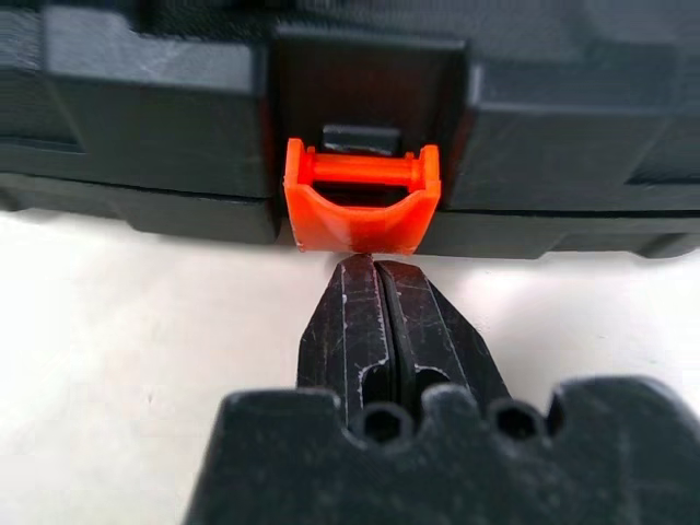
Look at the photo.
The estimated depth of the spot at pixel (53,275) from the camera is 108 mm.
Taking depth into account, the spot at pixel (646,201) and the spot at pixel (199,45) are 90 mm apart.
The camera's distance to the spot at pixel (199,45) comes out to 68 mm.
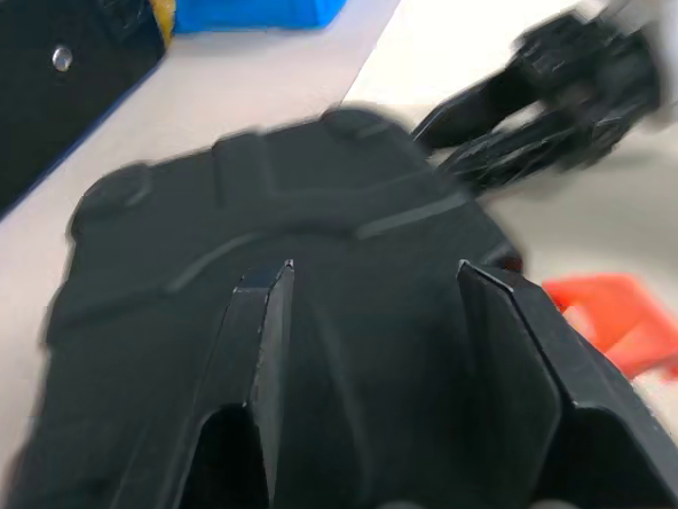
The estimated depth of the spot at pixel (326,382) from the camera is 93 mm.
Taking depth into account, the spot at pixel (118,18) and the spot at pixel (196,228) are 313 mm apart.
The camera's distance to the spot at pixel (128,36) comes out to 367 mm.
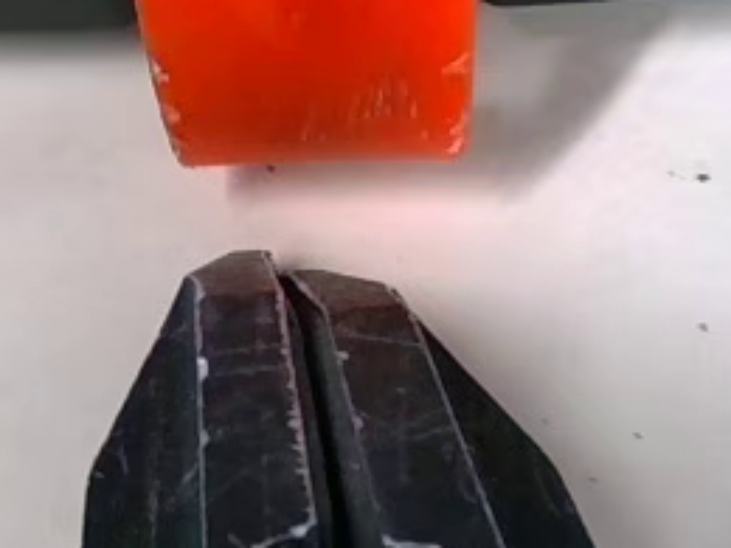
The estimated depth of the spot at pixel (468,276) from the camera is 105 mm.
Taking depth into account, the spot at pixel (7,43) and the spot at pixel (726,361) are 78 mm apart.
The camera's distance to the spot at pixel (7,43) comes out to 115 mm.
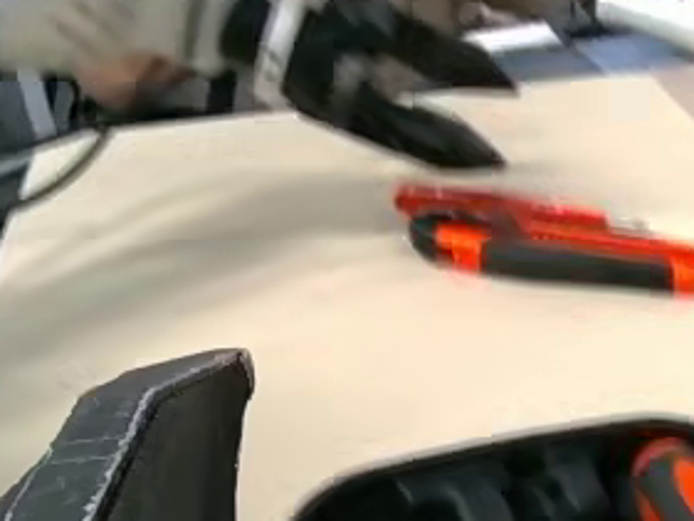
The estimated depth of the spot at pixel (77,337) from the camera is 420 mm.
Taking depth into account, the spot at pixel (626,211) and the spot at pixel (455,314) are 120 mm apart.
The camera's distance to the spot at pixel (196,11) comes out to 459 mm.
